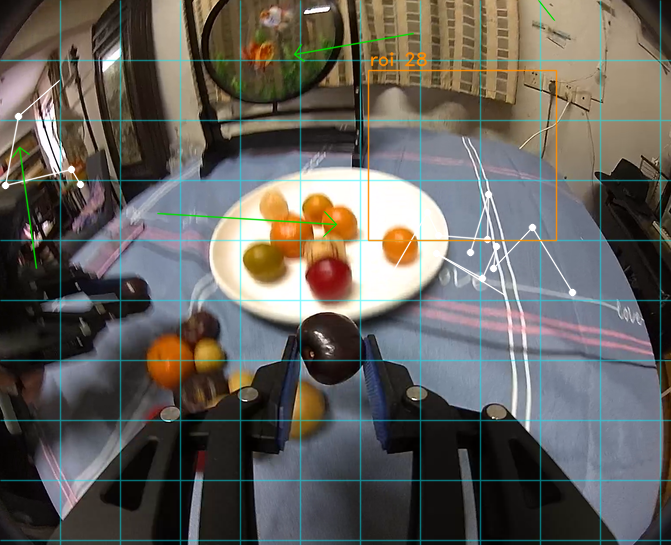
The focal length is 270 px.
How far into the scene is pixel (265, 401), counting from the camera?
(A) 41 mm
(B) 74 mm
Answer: B
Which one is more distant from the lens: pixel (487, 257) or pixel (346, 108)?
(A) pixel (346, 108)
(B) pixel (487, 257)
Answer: A
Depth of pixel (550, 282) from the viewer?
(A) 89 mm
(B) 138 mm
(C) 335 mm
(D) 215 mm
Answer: D
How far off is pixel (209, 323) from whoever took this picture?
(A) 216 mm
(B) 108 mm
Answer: A
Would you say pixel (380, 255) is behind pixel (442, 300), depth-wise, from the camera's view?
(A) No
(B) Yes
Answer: B
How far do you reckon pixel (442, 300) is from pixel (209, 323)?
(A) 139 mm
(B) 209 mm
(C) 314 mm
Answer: B
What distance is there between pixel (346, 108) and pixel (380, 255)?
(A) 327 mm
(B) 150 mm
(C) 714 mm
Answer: A
